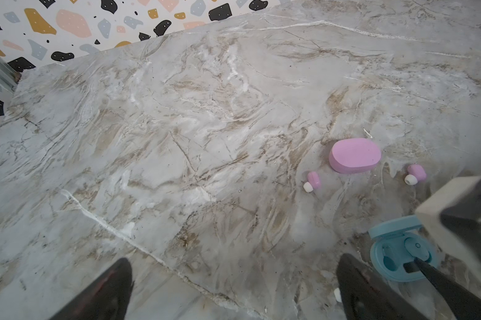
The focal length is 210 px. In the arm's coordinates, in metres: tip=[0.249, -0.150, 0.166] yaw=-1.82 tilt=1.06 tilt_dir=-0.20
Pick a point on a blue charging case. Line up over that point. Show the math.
Blue charging case: pixel (397, 246)
Spot straight below the gripper: (245, 288)
Offset right in the image ≈ 0.160 m
Offset up in the image ≈ 0.031 m
Image right, in the arm's axes = (cos(yaw), sin(yaw)) = (cos(-1.82), sin(-1.82)) = (-0.247, -0.969)
Image up, in the arm's axes = (-sin(yaw), cos(yaw)) = (0.969, -0.247)
Move = offset right * image right + offset up * image up = 0.160 * (-0.247, -0.969) + 0.031 * (0.969, -0.247) = (-0.009, -0.163) m
Target = tip + move = (0.249, -0.150) + (-0.009, -0.163) = (0.240, -0.313) m
Length of the move = sqrt((-0.009)^2 + (-0.163)^2) = 0.163 m
Already lined up (within 0.02 m)? 0.163 >= 0.02, so no
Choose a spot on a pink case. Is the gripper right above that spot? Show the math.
Pink case: pixel (356, 155)
Spot straight below the gripper: (245, 288)
Offset right in the image ≈ 0.147 m
Offset up in the image ≈ 0.130 m
Image right, in the arm's axes = (cos(yaw), sin(yaw)) = (cos(-1.82), sin(-1.82)) = (-0.247, -0.969)
Image up, in the arm's axes = (-sin(yaw), cos(yaw)) = (0.969, -0.247)
Move = offset right * image right + offset up * image up = 0.147 * (-0.247, -0.969) + 0.130 * (0.969, -0.247) = (0.090, -0.175) m
Target = tip + move = (0.249, -0.150) + (0.090, -0.175) = (0.339, -0.325) m
Length of the move = sqrt(0.090^2 + (-0.175)^2) = 0.197 m
Lined up (within 0.02 m)? 0.197 >= 0.02, so no
